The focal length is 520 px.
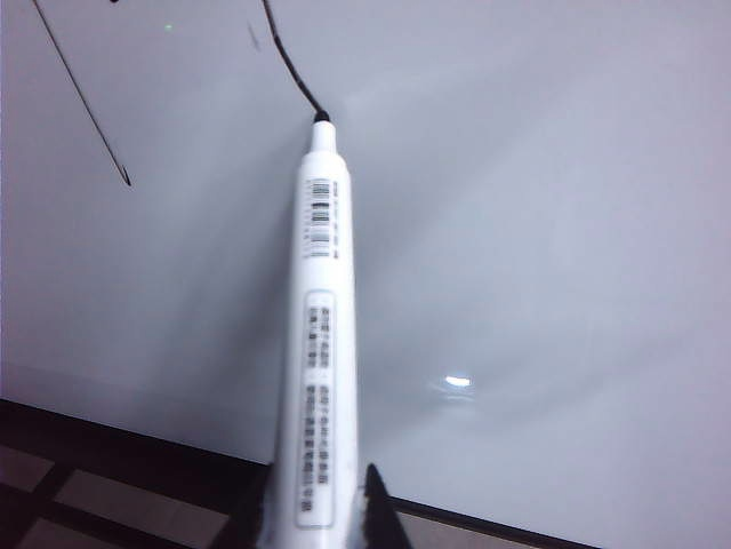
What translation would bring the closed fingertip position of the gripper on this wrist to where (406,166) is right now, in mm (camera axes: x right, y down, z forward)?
(19, -69, 59)

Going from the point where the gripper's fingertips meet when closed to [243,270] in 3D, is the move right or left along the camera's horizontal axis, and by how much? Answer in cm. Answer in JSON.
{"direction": "left", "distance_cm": 4.4}

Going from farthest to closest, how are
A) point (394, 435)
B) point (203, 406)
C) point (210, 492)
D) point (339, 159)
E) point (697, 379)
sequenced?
point (210, 492) > point (203, 406) > point (394, 435) > point (697, 379) > point (339, 159)

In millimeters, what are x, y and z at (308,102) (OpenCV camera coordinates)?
(-18, -49, 151)

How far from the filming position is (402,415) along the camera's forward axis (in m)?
0.254

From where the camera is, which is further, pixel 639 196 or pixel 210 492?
pixel 210 492

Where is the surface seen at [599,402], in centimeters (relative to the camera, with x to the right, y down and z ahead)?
(8.8, 5.0, 20.2)

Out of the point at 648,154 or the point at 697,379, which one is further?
the point at 697,379

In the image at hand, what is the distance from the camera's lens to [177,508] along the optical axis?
37.4 centimetres

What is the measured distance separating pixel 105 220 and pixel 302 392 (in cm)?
16.8

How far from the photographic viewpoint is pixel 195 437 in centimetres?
36.3

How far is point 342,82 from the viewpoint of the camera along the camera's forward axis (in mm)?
143

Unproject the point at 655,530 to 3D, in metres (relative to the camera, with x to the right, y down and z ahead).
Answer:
(0.138, 0.125, 0.253)

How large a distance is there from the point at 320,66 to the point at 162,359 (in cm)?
21.4

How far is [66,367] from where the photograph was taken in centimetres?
35.3

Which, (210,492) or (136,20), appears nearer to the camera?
(136,20)

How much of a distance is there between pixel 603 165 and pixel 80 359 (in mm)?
329

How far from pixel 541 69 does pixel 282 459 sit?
0.104m

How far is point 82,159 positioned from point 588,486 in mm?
261

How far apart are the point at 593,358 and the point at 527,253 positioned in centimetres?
5.3

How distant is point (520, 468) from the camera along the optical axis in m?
0.253

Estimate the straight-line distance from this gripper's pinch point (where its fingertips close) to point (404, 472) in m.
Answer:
0.214

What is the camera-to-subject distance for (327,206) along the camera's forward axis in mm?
126

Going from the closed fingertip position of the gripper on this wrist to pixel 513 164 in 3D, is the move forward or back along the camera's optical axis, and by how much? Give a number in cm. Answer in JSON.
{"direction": "forward", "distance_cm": 4.8}

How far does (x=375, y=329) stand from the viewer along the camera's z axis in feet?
0.704

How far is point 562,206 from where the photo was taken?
14.8 centimetres

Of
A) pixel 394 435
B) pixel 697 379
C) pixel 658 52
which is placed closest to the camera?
pixel 658 52
